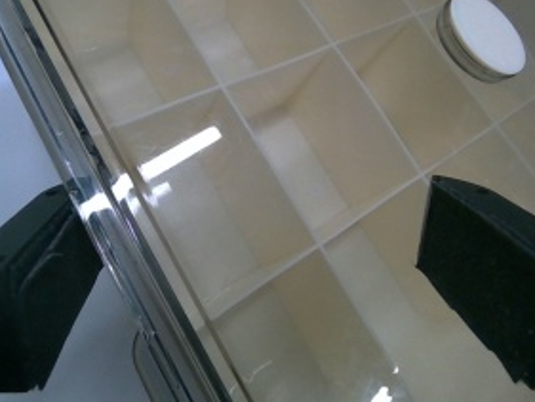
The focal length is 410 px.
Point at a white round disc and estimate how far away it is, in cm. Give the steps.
Pixel: (484, 35)
Opposite edges: (448, 1), (512, 74)
Apparent size = sqrt((512 - 448)^2 + (74 - 1)^2) = 97 px
Real size: about 3.3 cm
Distance from the camera = focal length * real size / apparent size = 410 * 3.3 / 97 = 13.9 cm
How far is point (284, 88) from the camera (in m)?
0.190
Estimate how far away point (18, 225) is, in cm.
7.2
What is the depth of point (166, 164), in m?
0.176
